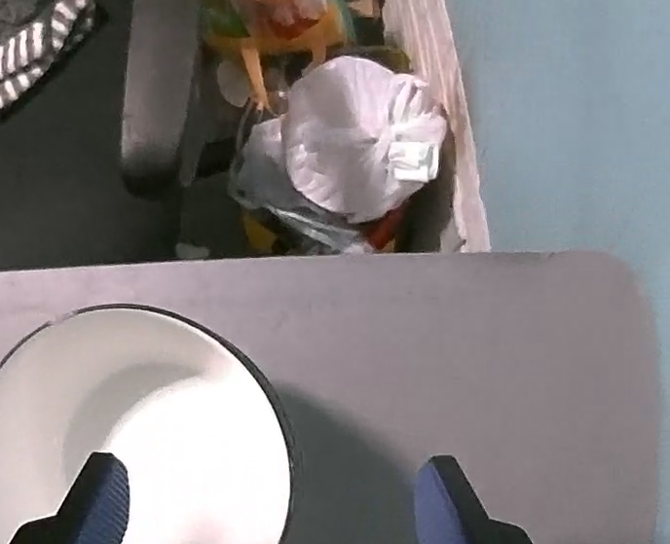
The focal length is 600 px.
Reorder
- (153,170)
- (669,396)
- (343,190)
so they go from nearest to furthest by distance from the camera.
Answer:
(669,396) < (153,170) < (343,190)

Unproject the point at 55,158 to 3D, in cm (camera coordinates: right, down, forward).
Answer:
(-27.7, -11.9, 55.2)

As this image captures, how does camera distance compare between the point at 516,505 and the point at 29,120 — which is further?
the point at 29,120

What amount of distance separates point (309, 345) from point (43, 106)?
45.2cm

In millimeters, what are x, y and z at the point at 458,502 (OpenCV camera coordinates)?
(23, 42, 104)

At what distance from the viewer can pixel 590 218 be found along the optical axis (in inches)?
14.44

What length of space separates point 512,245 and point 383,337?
0.969 feet

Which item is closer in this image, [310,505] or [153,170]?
[310,505]

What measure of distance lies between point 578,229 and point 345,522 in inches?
9.75

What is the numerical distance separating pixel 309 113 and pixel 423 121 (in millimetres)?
143

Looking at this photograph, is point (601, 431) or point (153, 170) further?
point (153, 170)

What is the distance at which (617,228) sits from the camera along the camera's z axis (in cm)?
32.7

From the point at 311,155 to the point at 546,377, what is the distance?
0.489 metres

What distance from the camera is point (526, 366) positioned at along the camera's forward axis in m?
0.289

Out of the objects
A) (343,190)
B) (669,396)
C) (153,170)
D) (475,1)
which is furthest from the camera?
(343,190)

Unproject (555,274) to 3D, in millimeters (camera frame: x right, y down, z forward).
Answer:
(115, 0, 300)

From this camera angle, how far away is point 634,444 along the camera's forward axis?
283 millimetres

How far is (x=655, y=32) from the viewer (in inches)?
9.86

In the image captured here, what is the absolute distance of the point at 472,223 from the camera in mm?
669

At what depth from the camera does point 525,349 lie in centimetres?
29.1

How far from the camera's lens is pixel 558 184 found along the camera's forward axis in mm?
414

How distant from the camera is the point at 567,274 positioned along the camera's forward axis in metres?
0.300

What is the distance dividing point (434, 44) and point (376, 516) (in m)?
0.624
